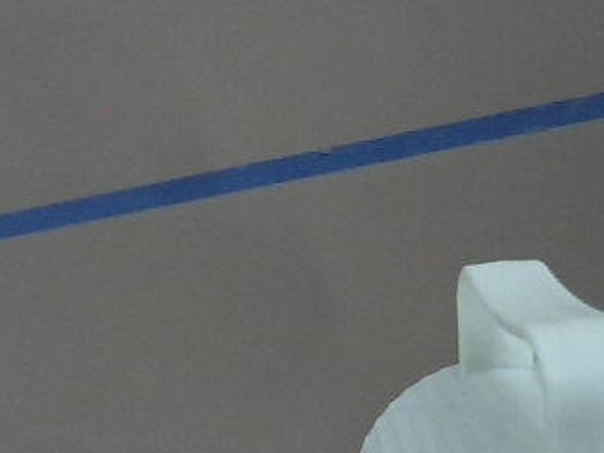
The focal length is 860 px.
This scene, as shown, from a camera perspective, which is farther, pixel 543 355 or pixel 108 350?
pixel 108 350

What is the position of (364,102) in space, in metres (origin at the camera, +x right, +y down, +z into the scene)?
(0.025, -0.049, 0.341)

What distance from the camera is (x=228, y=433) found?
0.344 m

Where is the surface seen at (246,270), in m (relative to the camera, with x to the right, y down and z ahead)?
(-0.022, 0.018, 0.344)

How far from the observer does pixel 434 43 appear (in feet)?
1.112

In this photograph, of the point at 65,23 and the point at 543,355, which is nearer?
the point at 543,355

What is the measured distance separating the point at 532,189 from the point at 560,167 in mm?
14

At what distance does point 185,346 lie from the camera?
0.346m

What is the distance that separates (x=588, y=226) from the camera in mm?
333

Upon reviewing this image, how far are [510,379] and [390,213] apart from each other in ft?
0.571

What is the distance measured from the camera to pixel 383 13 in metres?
0.341

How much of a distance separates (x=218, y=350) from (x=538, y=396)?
0.201 m

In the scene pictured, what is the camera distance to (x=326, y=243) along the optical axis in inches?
13.45

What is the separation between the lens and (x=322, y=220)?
342mm

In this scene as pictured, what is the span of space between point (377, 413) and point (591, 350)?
202 millimetres

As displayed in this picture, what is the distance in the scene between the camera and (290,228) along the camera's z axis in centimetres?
34.3

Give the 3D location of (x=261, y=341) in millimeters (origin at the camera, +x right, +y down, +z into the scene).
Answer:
(-16, 46, 343)

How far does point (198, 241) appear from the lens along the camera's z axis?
1.134 feet

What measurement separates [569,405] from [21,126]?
0.892ft

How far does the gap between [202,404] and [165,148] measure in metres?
0.103

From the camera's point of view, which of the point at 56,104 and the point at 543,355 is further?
the point at 56,104
